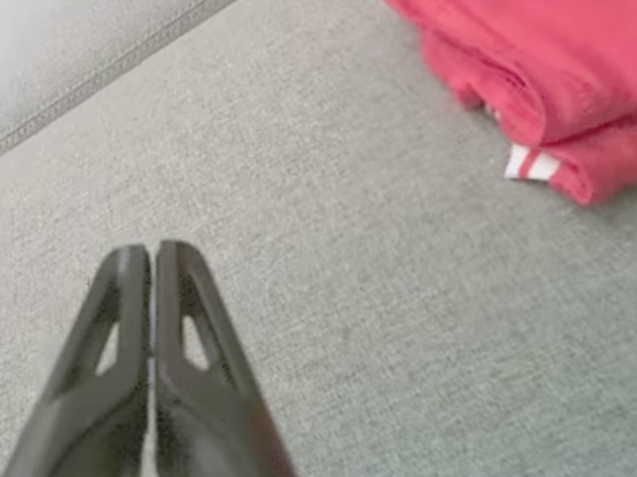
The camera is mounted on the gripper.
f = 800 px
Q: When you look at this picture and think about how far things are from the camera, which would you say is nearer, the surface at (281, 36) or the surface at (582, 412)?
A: The surface at (582, 412)
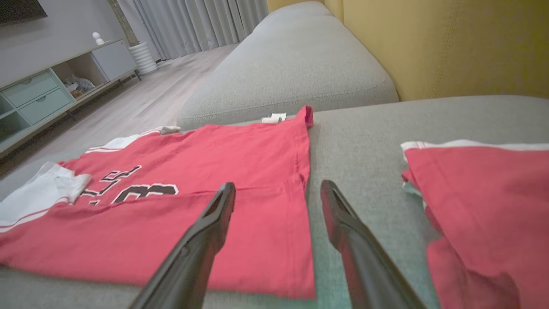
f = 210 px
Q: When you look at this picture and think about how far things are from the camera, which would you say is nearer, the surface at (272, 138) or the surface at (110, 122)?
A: The surface at (272, 138)
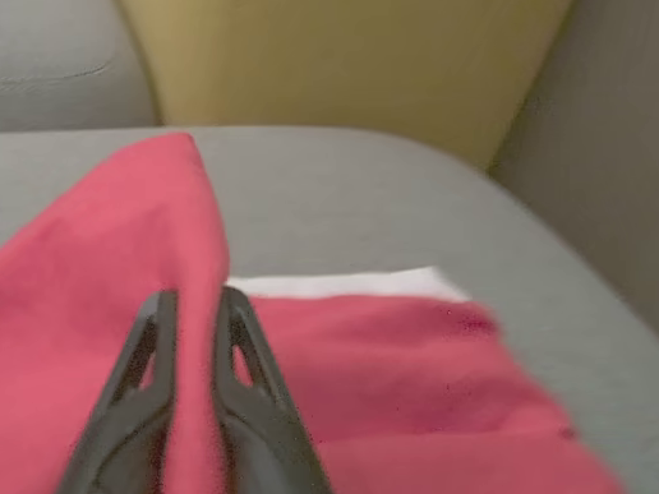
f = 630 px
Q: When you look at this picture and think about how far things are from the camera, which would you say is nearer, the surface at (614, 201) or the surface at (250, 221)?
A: The surface at (250, 221)
